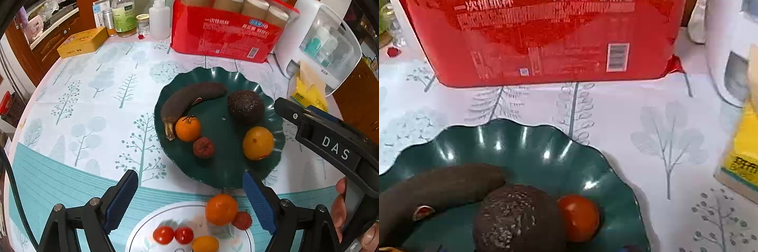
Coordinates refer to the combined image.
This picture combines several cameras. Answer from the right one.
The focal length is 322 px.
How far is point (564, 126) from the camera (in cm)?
31.1
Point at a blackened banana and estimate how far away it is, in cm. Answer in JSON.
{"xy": [422, 196], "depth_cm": 24.0}
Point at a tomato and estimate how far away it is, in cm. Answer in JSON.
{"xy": [578, 217], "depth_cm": 21.8}
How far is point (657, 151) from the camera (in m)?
0.280
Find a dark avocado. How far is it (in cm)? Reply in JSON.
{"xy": [518, 229], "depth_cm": 18.6}
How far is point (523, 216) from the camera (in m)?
0.188
